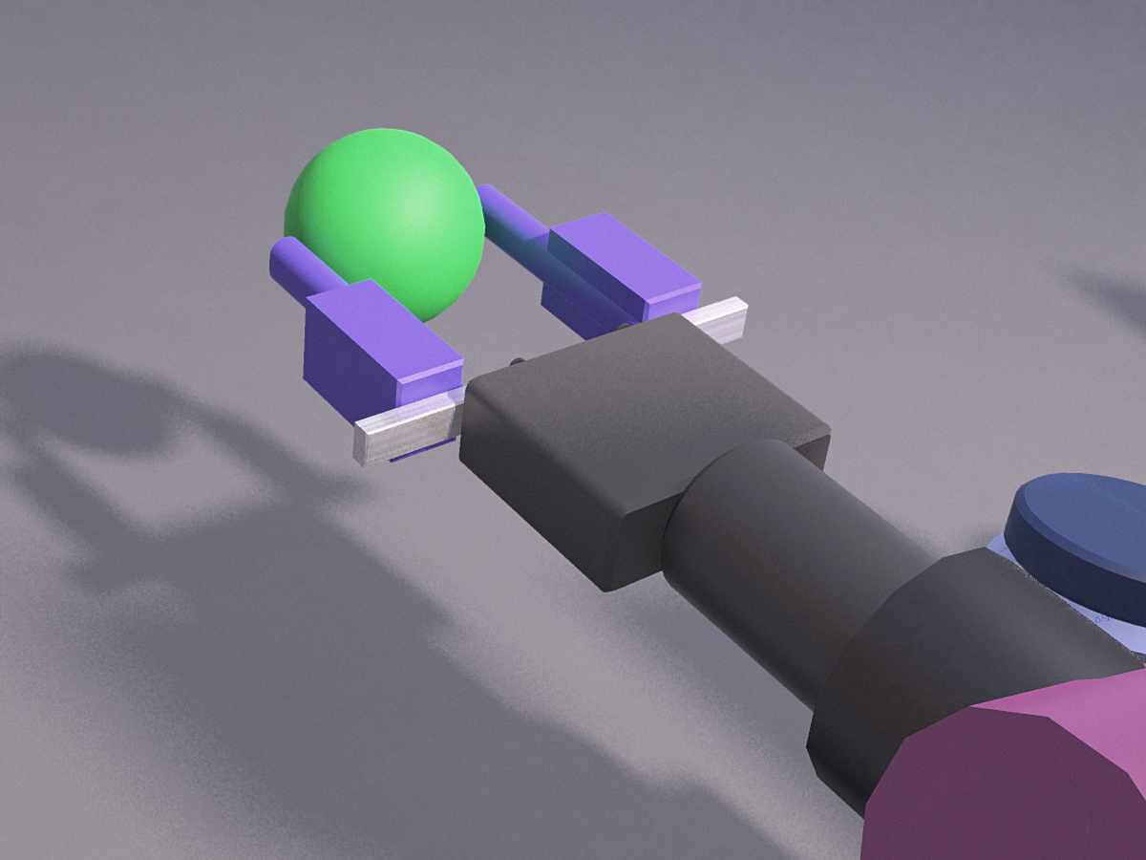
Question: depth from camera for pixel x=519, y=459
Measure in millimetres.
Answer: 470 millimetres

Question: In this picture, how far from the camera is the ball near x=391, y=217? Measure in millimetres.
Answer: 531 millimetres

Question: What's the depth of pixel x=953, y=729 in this frame? Measure in millimetres.
Answer: 370 millimetres

Question: camera to pixel x=948, y=551 distance pls
Measure in millimetres.
Answer: 749 millimetres

Question: Looking at this photo, what's the depth of pixel x=425, y=578? Measure in millimetres.
Answer: 641 millimetres

Question: What's the camera depth reading for pixel x=1099, y=526? Measure in millimetres.
Answer: 530 millimetres

